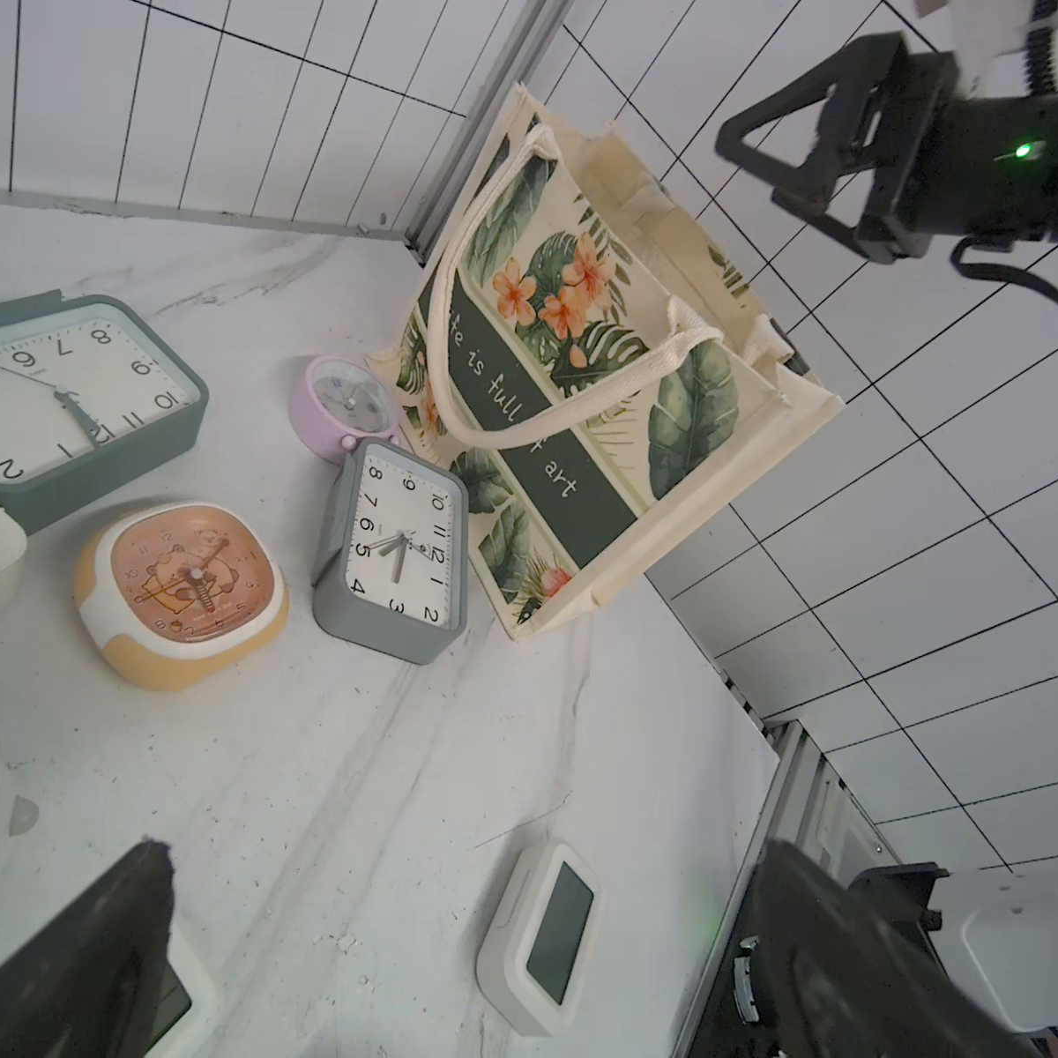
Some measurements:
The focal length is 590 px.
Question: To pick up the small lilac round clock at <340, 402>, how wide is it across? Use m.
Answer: 0.085

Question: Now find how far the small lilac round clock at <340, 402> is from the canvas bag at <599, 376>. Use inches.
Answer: 7.8

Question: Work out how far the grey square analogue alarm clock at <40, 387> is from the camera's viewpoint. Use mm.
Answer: 334

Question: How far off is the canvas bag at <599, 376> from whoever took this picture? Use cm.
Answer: 38.8

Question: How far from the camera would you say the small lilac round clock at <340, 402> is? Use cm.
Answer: 46.4

